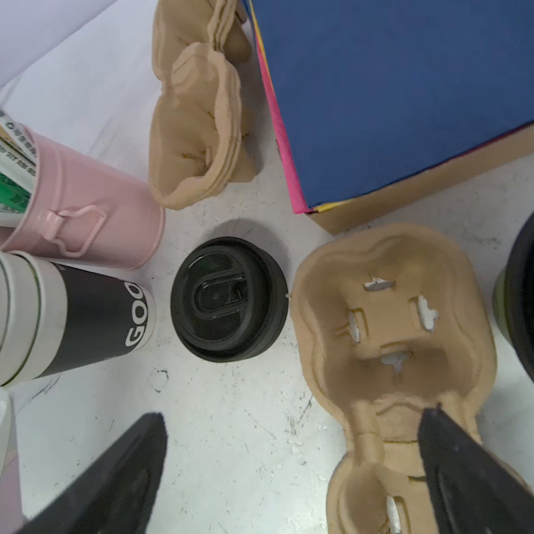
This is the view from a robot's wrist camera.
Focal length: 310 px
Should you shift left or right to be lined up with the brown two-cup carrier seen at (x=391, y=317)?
Right
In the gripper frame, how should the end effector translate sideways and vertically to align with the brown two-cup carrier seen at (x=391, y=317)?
Right 2.8 inches, down 1.8 inches
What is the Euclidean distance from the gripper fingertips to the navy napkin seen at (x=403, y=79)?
7.3 inches
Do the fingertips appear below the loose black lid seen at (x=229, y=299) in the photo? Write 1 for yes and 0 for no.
1
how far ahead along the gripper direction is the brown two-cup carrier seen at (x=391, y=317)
4.4 inches
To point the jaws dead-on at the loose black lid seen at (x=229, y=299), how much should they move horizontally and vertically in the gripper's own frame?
Left 1.8 inches, down 1.6 inches
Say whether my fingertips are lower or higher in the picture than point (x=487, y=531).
Higher
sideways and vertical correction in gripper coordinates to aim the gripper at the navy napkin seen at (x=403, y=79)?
Right 2.6 inches, up 3.6 inches
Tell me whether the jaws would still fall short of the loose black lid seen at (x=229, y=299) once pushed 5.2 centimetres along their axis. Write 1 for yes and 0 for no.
1
